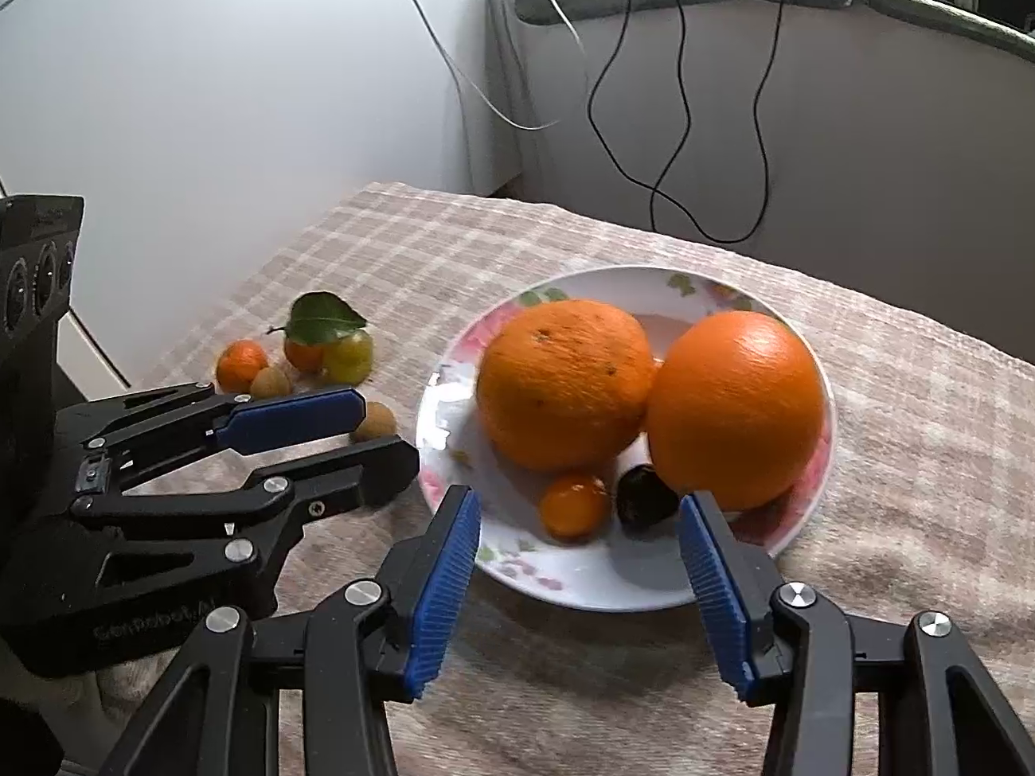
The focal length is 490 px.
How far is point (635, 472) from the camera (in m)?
0.18
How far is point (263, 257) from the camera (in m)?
0.43
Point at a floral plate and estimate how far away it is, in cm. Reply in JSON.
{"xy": [564, 573], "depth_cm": 16.0}
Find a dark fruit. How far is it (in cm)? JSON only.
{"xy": [644, 498], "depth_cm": 17.7}
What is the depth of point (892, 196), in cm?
43.9
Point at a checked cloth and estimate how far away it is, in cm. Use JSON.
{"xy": [969, 510], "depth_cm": 16.9}
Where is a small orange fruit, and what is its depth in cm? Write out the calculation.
Location: (572, 504)
Opposite edges: (540, 518), (609, 496)
Size in the image = sqrt((609 - 540)^2 + (518 - 496)^2) = 72 px
Actual size ≈ 2.8 cm
Depth = focal length * actual size / size in the image = 490 * 2.8 / 72 = 19.1 cm
